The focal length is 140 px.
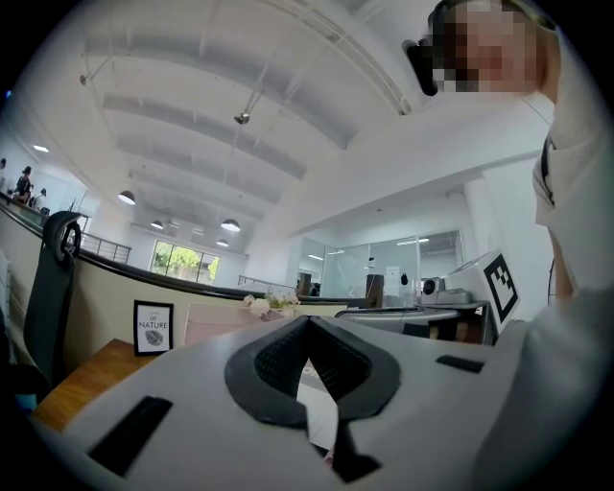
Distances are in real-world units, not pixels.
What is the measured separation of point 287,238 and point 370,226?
2228mm

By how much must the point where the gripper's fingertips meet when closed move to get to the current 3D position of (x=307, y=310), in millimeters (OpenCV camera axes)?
(-10, 325, 686)

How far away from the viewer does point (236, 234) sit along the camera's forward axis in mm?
5918

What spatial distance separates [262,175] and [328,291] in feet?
12.579

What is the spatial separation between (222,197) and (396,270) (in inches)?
216.32

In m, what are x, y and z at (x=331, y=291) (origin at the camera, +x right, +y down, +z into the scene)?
(0.730, 1.435, 4.351)

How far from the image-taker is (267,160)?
117.78 inches

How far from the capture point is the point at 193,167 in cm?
319.3

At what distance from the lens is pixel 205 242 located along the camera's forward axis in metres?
5.284

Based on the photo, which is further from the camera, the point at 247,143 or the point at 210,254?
the point at 210,254

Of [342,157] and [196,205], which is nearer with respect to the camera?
[342,157]

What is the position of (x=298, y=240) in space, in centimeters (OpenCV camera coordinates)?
(-24.4, -12.7, 388.8)

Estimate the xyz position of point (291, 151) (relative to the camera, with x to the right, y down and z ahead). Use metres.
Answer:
(-0.365, -2.036, 2.845)

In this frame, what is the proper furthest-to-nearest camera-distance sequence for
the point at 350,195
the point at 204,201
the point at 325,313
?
the point at 204,201, the point at 350,195, the point at 325,313

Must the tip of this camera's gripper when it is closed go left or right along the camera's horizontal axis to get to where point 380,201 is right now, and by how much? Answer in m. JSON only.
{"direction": "right", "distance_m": 0.902}

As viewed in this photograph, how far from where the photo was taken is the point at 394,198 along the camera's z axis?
153.7 centimetres

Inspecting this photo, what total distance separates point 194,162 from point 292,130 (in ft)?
9.661

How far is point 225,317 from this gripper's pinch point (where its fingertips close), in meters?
0.347

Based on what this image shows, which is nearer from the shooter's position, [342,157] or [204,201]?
[342,157]

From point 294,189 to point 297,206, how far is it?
741mm

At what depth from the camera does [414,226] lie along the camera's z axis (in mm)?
2845

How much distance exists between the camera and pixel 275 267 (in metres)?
3.972

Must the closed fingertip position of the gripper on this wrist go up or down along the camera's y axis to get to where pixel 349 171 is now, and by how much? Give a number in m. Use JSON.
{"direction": "up", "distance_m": 1.265}

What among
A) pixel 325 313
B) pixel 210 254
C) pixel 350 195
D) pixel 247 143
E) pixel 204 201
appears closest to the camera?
pixel 325 313

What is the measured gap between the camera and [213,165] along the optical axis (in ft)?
10.625

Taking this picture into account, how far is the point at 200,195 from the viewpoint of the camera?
13.491ft

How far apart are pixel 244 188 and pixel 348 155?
3116 mm
